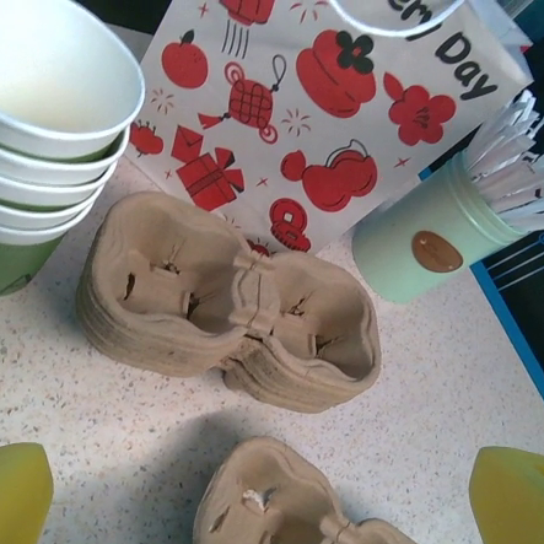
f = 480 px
1. Determine whether the gripper lies to the right or left of the brown pulp cup carrier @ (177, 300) in image coordinates.
Right.
2. The gripper won't move. Which way, right or left in this image, does the red-printed bag @ (292, 116) have to travel to get in line with it?
Left.
3. Picture-wise, is the brown pulp cup carrier up or down from the red-printed bag @ (292, 116)?
Down.
